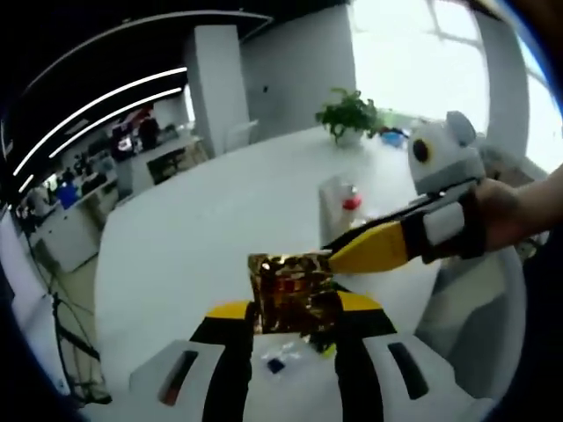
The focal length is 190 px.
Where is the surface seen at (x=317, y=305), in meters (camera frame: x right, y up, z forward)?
(0.021, -0.065, 0.114)

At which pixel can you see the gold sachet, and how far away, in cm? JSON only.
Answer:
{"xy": [289, 290], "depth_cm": 11.9}

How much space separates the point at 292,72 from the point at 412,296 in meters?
3.257

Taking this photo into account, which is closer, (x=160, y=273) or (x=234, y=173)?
(x=160, y=273)

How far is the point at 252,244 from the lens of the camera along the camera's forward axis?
428 mm

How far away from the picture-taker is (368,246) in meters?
0.108

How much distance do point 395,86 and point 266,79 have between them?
225.2 cm

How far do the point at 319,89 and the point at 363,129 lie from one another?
2006mm

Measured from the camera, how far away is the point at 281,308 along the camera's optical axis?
0.115m

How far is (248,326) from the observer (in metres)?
0.077

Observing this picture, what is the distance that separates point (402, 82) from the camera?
4.999ft

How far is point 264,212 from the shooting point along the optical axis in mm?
534

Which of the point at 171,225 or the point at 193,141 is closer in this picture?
the point at 171,225

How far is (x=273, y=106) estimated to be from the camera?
3.084m

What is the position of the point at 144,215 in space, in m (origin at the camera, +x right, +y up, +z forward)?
(-0.579, -0.024, 0.609)

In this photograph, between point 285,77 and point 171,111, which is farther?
point 171,111

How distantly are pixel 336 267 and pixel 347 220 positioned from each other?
0.625 ft

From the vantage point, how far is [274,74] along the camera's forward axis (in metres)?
2.680
